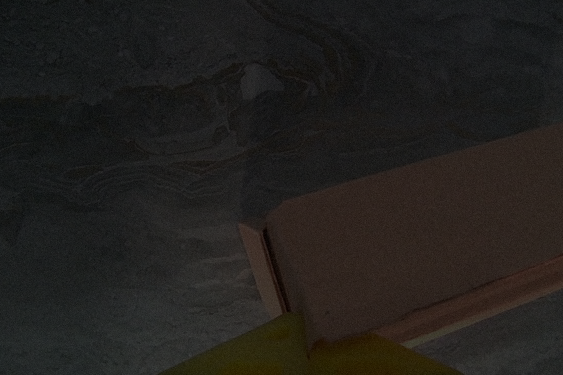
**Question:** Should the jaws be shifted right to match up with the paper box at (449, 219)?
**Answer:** yes

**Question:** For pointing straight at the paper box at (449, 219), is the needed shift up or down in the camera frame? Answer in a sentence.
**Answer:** In the wrist camera image, pointing straight at the paper box at (449, 219) requires the gripper to move up.

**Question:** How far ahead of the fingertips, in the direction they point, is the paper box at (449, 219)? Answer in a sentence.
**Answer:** For the fingertips to be even with the paper box at (449, 219), the arm must advance 0.5 in.

